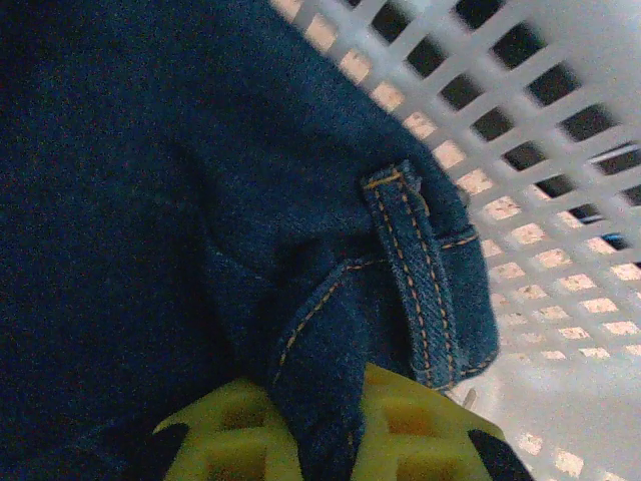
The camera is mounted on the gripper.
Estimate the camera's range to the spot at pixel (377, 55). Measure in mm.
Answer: 85 millimeters, roughly.
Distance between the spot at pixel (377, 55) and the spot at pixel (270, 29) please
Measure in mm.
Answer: Somewhere around 24 millimeters.
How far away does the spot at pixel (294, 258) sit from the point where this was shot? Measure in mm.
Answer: 86 millimeters, roughly.
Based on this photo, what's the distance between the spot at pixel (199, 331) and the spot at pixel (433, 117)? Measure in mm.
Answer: 74 millimeters or so.
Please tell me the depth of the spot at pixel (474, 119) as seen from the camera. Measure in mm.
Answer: The spot at pixel (474, 119) sits about 85 millimeters away.
